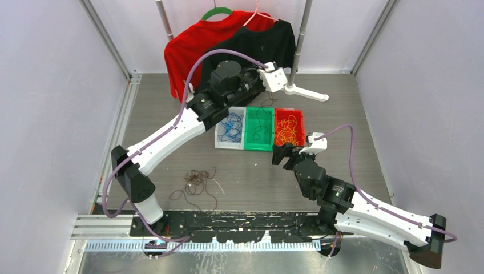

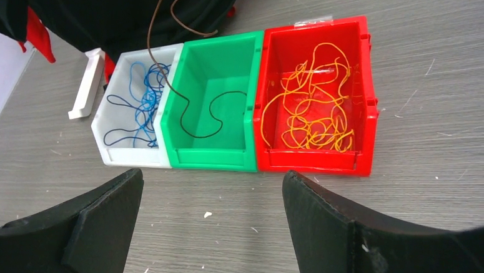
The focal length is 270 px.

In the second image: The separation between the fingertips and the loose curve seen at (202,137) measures 257 millimeters.
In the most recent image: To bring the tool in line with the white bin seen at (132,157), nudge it left.
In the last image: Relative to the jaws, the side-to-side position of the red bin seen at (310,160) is 107 millimeters to the right.
